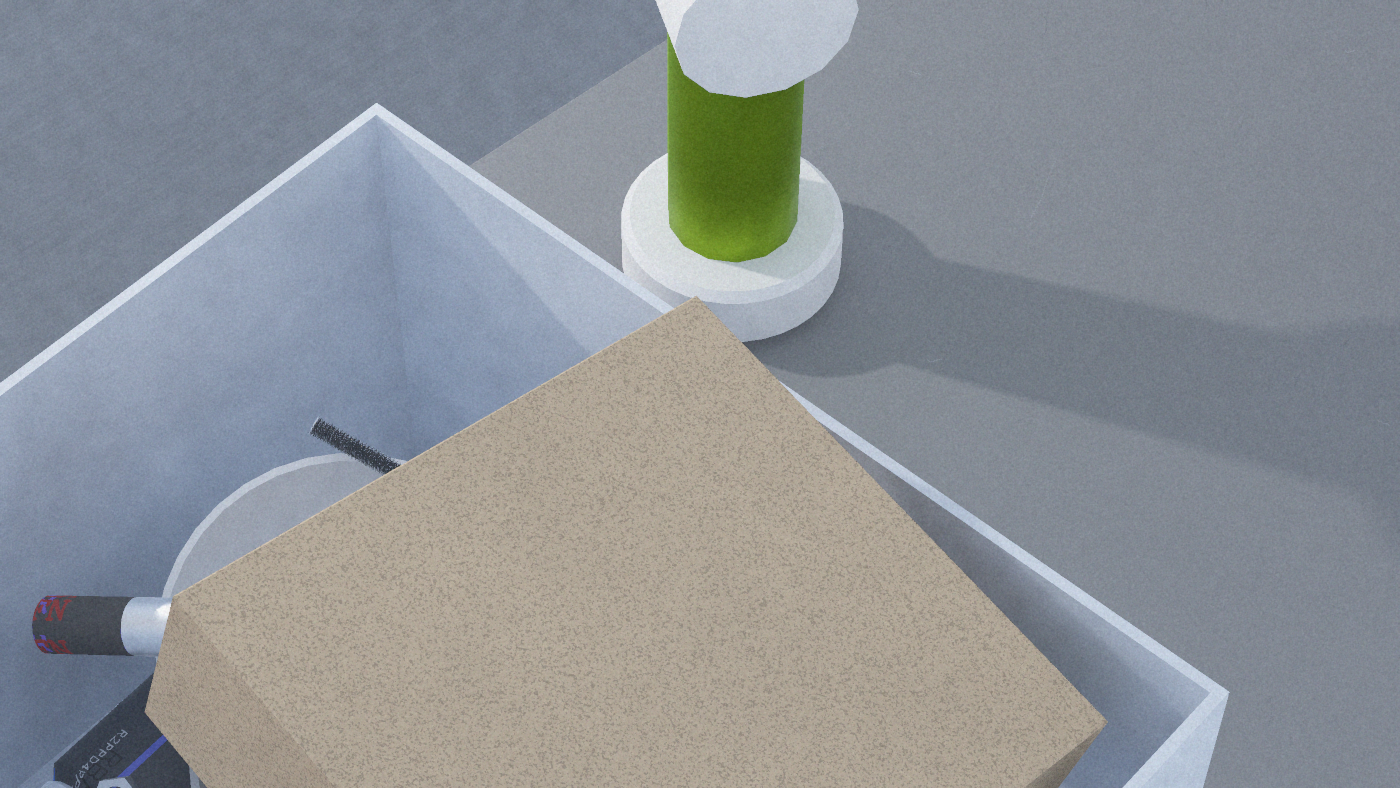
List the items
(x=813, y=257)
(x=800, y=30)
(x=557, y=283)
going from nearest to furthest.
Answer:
1. (x=557, y=283)
2. (x=800, y=30)
3. (x=813, y=257)

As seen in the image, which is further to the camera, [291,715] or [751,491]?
[751,491]

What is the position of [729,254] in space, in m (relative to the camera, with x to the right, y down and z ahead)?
(0.013, -0.063, 1.307)

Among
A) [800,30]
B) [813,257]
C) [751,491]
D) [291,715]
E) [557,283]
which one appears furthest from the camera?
[813,257]

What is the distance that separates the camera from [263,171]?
5.981 feet

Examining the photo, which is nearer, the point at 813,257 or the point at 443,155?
the point at 443,155

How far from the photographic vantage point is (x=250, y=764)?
0.888 m

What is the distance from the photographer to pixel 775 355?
1.322 meters

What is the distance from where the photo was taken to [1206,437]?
1294 millimetres

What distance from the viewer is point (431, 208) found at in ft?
3.696

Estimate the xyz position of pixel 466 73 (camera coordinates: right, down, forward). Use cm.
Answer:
(-15.4, -21.2, 191.1)

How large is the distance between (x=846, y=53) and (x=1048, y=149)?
0.116 metres

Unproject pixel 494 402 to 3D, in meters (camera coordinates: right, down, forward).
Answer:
(-0.085, 0.004, 1.192)

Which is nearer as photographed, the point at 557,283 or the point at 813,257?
the point at 557,283

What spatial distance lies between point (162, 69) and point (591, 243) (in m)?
0.443

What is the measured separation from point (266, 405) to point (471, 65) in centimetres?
77.9

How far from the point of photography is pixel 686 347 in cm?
98.8

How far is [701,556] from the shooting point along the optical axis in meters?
0.938

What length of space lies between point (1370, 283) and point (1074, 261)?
0.452 ft

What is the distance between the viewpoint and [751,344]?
52.20 inches

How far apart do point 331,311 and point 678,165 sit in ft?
0.637

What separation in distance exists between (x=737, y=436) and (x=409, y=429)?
12.75 inches

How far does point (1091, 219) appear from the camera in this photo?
1.375 metres
